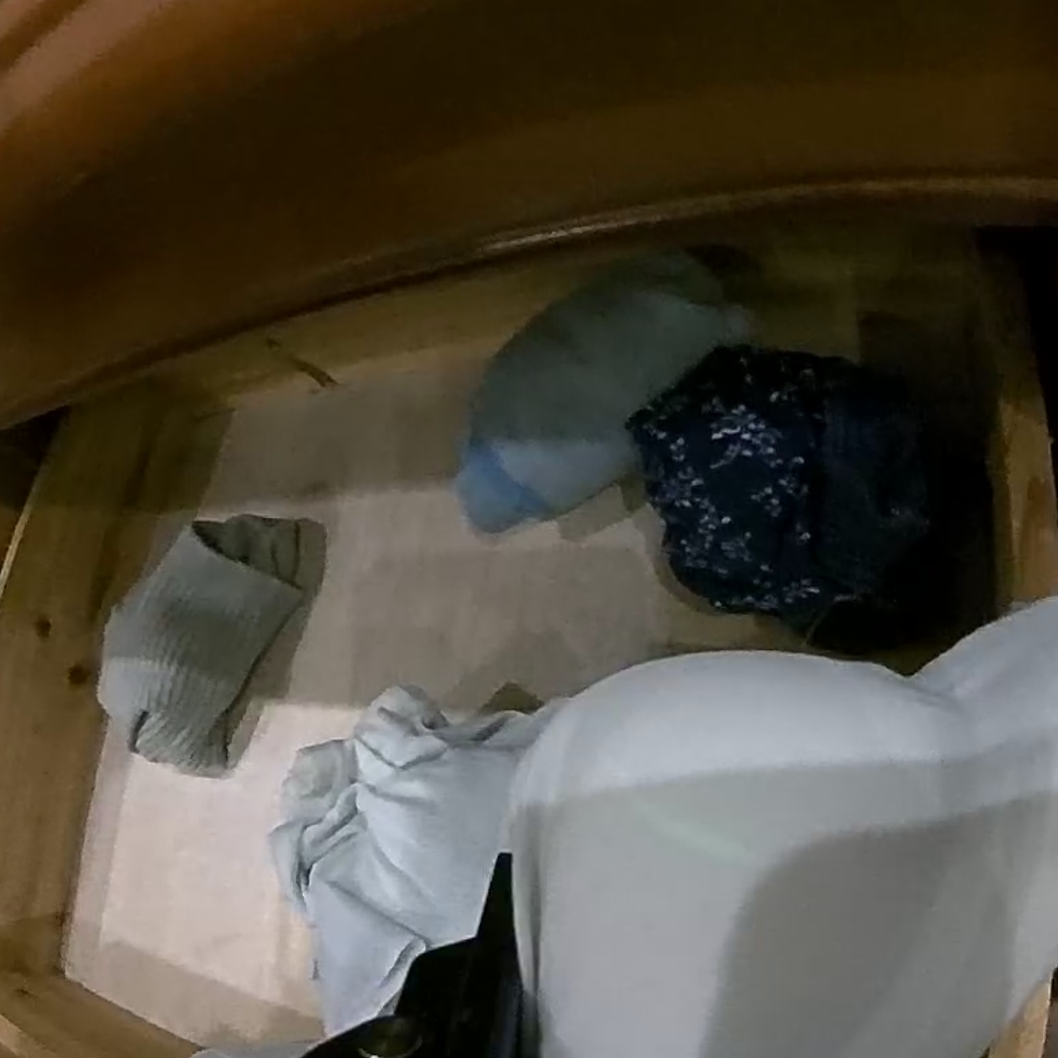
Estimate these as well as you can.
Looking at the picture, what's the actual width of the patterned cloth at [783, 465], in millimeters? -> 70 mm
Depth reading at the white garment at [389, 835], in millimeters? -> 208 mm
